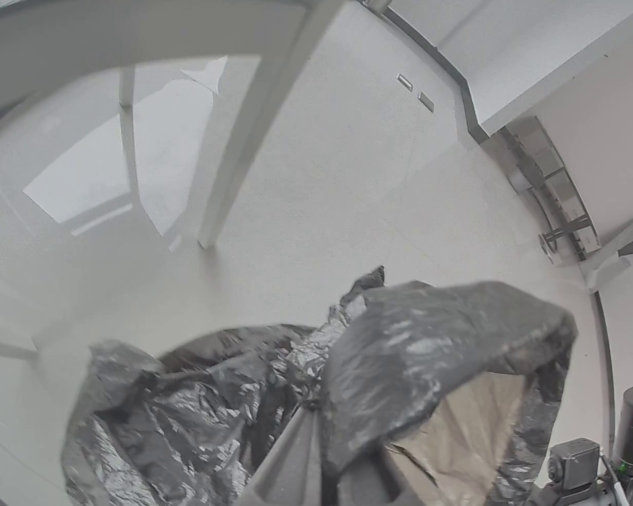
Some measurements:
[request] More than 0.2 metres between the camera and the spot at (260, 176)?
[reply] yes
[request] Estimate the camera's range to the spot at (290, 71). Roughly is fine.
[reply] around 0.18 metres
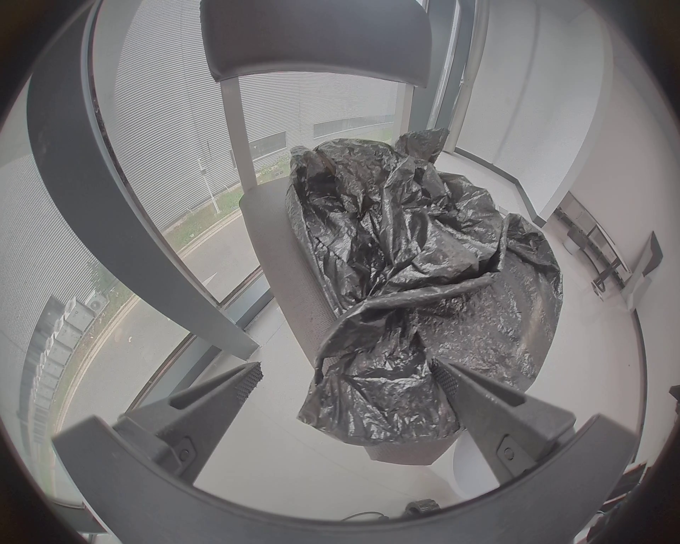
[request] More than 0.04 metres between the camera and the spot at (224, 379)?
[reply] yes
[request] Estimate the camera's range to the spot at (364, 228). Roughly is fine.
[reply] around 0.16 metres
